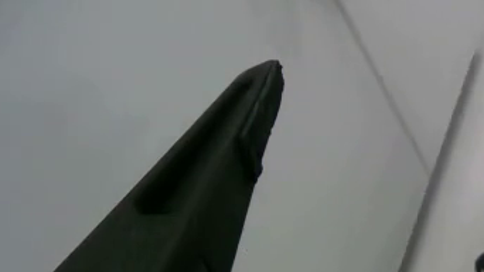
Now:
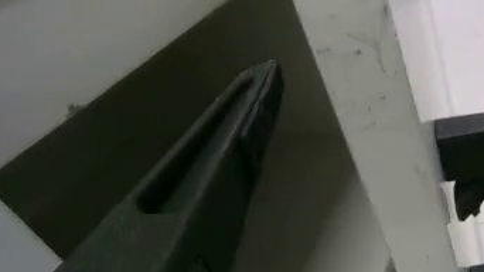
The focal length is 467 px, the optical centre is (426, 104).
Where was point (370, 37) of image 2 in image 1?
out of view
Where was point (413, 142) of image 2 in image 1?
out of view
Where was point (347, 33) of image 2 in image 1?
out of view
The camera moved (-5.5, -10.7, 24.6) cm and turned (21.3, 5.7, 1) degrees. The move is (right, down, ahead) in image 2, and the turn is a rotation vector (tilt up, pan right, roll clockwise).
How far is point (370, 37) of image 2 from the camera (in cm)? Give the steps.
In image 1: out of view, so can't triangulate
Depth by eye ≈ 10.1 cm
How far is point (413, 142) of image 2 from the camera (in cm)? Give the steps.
In image 1: out of view, so can't triangulate
Depth by eye ≈ 11.8 cm
